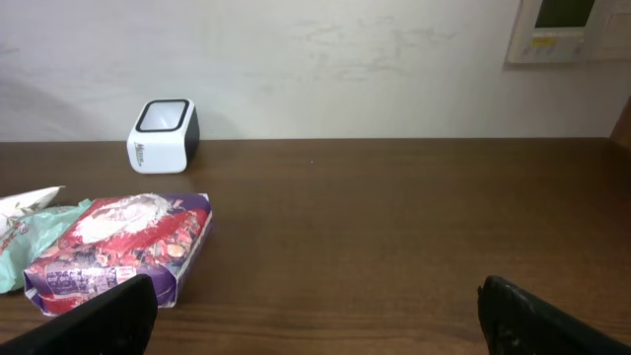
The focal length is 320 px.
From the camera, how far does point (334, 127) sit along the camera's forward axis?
62.2cm

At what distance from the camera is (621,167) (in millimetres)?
513

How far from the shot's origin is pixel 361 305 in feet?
0.961

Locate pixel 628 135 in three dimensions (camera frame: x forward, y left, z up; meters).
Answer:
(0.583, -0.580, 0.075)

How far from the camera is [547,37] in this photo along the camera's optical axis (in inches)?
20.90

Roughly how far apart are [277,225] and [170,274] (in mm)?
153

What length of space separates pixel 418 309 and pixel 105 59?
634mm

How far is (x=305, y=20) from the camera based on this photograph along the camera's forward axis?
53.4 cm

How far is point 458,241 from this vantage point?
366mm

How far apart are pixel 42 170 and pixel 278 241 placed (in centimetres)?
45.8

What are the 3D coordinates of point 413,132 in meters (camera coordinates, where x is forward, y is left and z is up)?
(0.624, -0.197, 0.085)

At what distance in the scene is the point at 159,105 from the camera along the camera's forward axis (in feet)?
1.795

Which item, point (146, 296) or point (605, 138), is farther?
point (605, 138)

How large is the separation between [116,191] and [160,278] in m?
0.275

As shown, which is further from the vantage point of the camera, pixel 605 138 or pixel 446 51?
pixel 605 138

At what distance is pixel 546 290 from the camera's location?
303 millimetres

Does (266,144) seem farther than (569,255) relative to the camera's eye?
Yes
